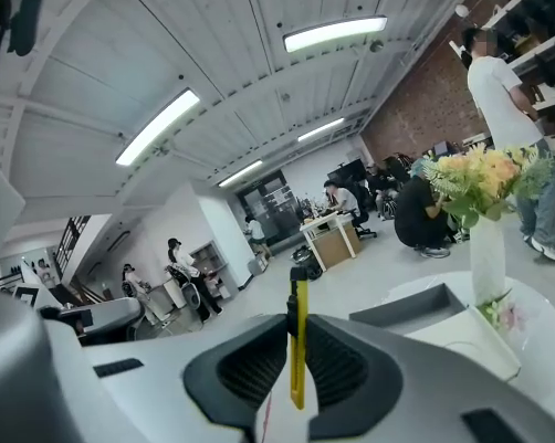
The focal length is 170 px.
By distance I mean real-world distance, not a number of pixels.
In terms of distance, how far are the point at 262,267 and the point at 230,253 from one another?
3.129ft

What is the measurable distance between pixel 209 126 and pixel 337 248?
2669mm

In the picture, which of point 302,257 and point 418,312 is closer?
point 418,312

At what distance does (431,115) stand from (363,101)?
1.950m

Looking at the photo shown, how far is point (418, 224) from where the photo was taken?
1.244 m

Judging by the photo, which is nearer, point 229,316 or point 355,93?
point 229,316

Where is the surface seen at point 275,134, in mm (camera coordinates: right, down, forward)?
(-72, -2118, 3802)

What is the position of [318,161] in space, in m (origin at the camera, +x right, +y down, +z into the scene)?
(1.189, -1.772, 4.637)

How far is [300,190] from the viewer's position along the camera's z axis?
189.94 inches

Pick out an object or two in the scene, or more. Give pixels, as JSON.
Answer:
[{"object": "slim yellow utility knife", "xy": [297, 336]}]

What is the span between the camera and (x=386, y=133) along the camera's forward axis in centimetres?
363.1

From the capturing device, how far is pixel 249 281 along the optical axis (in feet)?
12.916

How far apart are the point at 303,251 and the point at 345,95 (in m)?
3.506

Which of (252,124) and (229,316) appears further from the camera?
(252,124)

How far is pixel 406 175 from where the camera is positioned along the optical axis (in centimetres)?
226.5

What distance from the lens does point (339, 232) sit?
7.670ft

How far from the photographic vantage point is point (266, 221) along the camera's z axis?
4.983 meters

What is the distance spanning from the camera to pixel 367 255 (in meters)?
2.088
